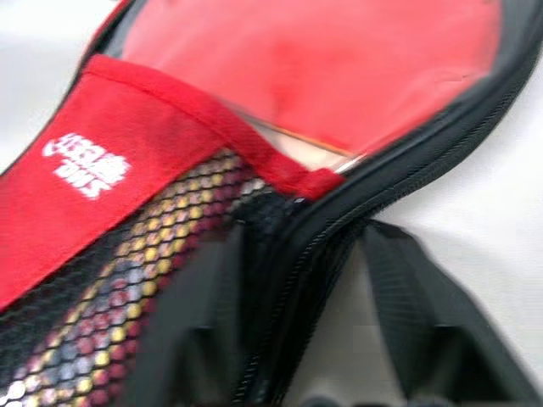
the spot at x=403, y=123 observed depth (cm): 9.6
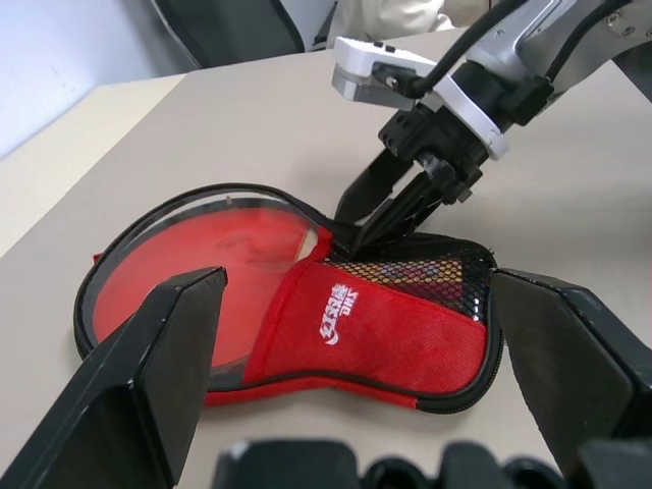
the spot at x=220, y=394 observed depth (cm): 21.6
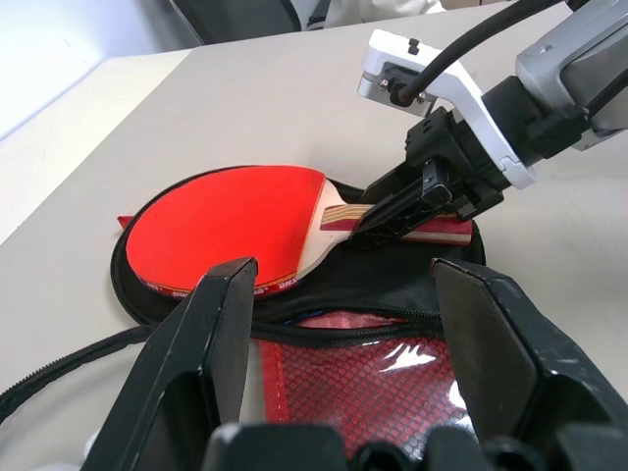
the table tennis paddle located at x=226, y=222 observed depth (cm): 29.1
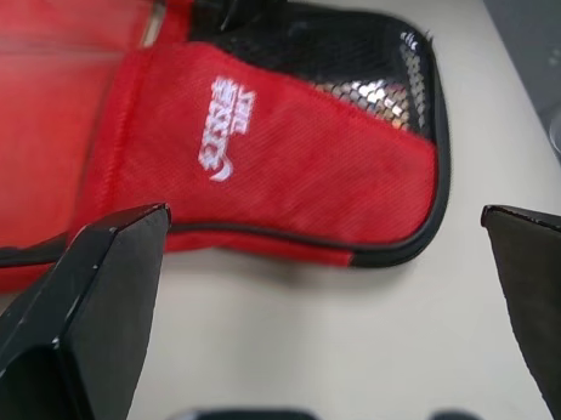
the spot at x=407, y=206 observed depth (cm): 17.6
